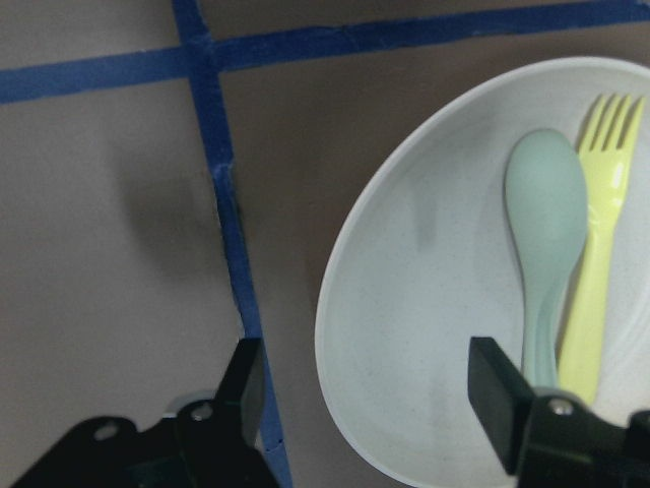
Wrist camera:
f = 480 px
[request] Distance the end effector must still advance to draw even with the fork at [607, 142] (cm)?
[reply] 5.6cm
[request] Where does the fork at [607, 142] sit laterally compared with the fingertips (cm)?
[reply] 10.2cm to the right
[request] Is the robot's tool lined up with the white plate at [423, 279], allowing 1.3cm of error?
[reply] Nope
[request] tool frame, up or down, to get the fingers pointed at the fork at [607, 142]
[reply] Up
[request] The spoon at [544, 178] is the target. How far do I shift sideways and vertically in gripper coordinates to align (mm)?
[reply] 74mm to the right, 56mm up
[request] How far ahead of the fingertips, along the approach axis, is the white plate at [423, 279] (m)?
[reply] 0.057m
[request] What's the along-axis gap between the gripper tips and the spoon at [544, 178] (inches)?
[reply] 2.0in
